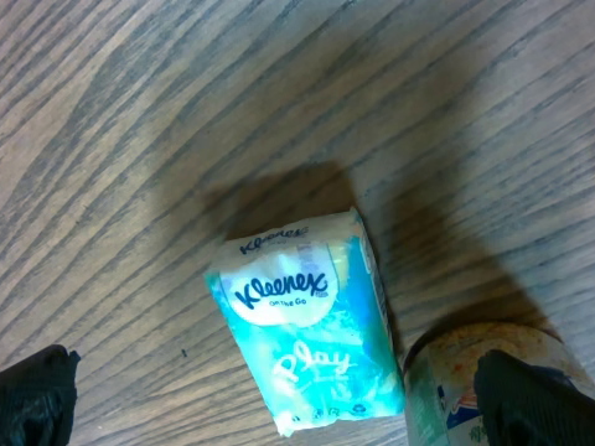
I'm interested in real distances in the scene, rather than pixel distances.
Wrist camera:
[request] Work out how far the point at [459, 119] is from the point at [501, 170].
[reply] 2.2 centimeters
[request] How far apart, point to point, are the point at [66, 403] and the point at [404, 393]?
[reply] 11.1 centimeters
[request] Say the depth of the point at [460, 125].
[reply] 12.7 centimeters
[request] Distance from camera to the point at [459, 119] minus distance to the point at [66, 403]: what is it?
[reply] 3.5 centimeters
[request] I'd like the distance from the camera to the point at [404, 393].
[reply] 14.8 centimeters
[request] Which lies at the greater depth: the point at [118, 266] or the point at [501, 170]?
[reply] the point at [118, 266]
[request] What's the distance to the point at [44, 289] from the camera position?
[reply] 17.2 centimeters
